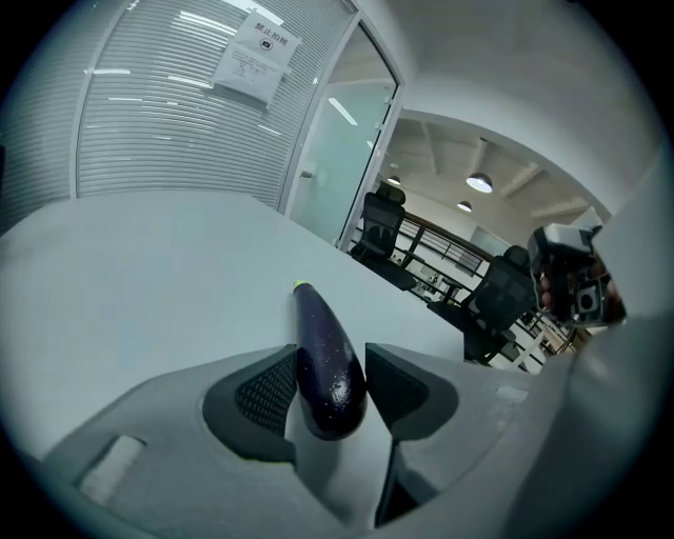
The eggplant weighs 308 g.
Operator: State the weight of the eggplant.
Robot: The eggplant weighs 308 g.
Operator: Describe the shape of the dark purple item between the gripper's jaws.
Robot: It is elongated and rounded, narrowing toward the far end.
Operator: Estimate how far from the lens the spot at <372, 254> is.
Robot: 1.320 meters
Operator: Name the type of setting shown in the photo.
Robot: An office
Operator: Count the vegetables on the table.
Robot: One vegetable
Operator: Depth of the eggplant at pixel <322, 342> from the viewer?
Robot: 0.107 meters
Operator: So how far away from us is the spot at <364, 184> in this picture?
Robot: 1.635 meters
